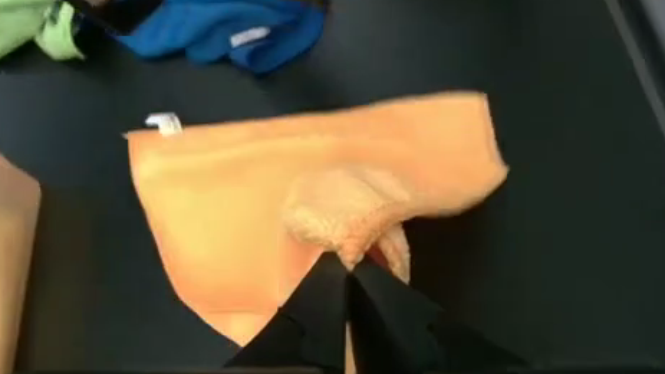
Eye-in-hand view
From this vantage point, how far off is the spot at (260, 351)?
Its depth is about 6.2 centimeters.
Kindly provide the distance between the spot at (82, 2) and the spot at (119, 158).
That's roughly 21.9 centimeters.
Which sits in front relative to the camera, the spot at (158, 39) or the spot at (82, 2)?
The spot at (82, 2) is in front.
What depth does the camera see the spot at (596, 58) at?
The camera is 33.9 centimeters from the spot at (596, 58).
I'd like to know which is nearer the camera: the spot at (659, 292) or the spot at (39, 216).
The spot at (659, 292) is nearer the lens.
